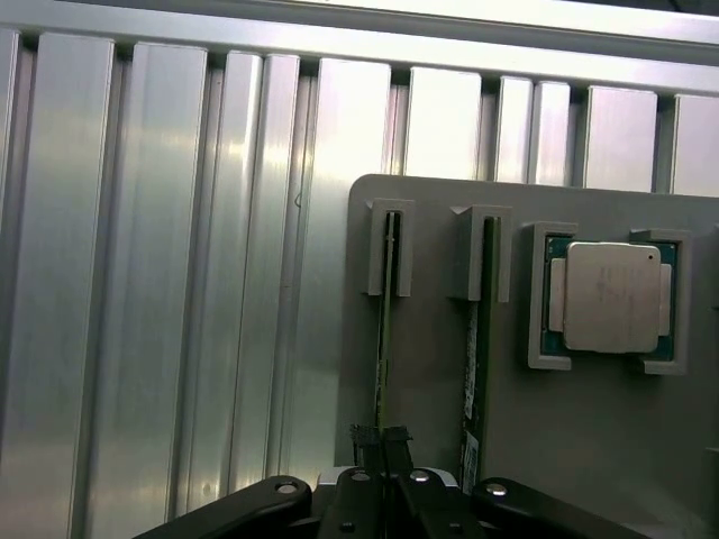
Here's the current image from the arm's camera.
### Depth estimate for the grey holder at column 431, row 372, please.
Approximately 18.2 cm.

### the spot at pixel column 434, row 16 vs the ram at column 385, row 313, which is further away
The spot at pixel column 434, row 16 sits farther back.

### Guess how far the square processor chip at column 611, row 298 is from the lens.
Roughly 17.2 cm.

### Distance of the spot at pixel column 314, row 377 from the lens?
I'd say 18.6 cm.

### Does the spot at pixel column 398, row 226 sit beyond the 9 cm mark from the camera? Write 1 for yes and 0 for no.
1

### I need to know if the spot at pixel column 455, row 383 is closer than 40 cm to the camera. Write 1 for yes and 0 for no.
1

